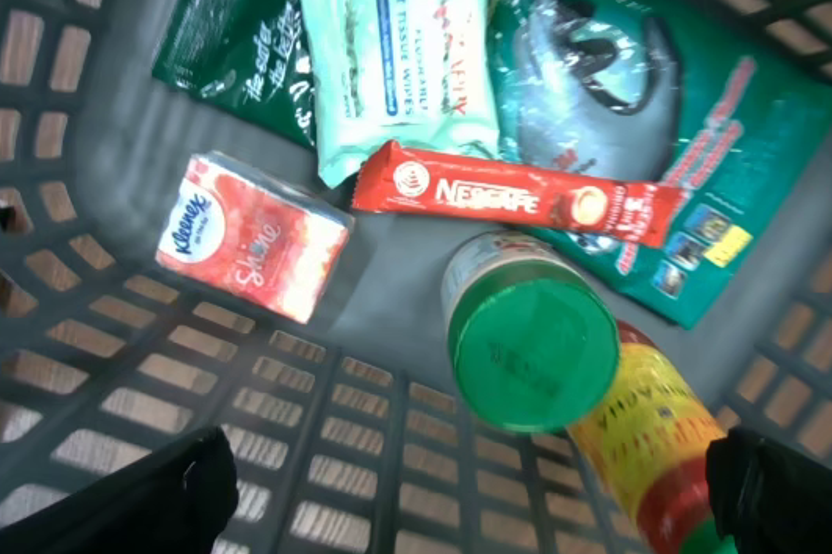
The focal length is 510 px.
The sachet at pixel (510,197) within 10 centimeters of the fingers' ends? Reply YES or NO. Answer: NO
